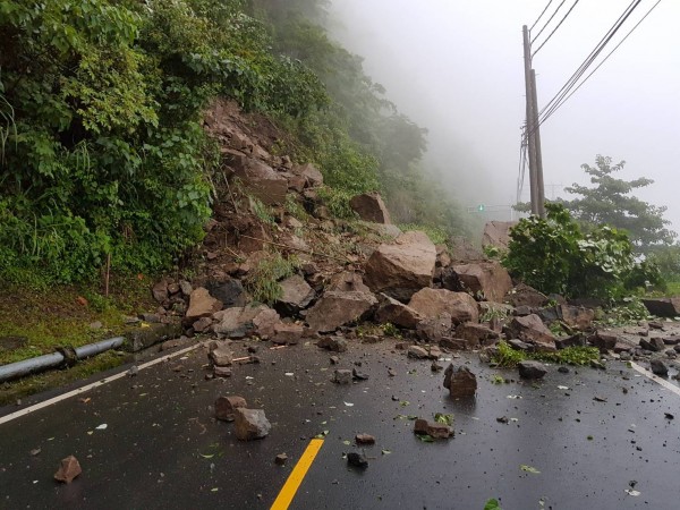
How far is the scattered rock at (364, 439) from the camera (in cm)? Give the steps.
Edges: (354, 439), (375, 439)
Real size ≈ 16.4 cm
Size in the image = 375 - 354 = 21 px
Focal length ≈ 490 px
Depth = focal length × real size / size in the image = 490 × 16.4 / 21 = 382.7 cm
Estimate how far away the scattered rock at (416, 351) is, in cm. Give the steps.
Edges: (406, 350), (429, 354)
Real size ≈ 32.2 cm
Size in the image = √((429 - 406)² + (354 - 350)²) = 23 px
Depth = focal length × real size / size in the image = 490 × 32.2 / 23 = 686.0 cm
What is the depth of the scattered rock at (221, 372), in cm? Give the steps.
Edges: (213, 371), (232, 372)
Real size ≈ 23.0 cm
Size in the image = √((232 - 213)² + (372 - 371)²) = 19 px
Depth = focal length × real size / size in the image = 490 × 23.0 / 19 = 593.2 cm
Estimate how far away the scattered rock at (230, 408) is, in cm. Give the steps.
Edges: (214, 405), (247, 405)
Real size ≈ 30.4 cm
Size in the image = 247 - 214 = 33 px
Depth = focal length × real size / size in the image = 490 × 30.4 / 33 = 451.4 cm
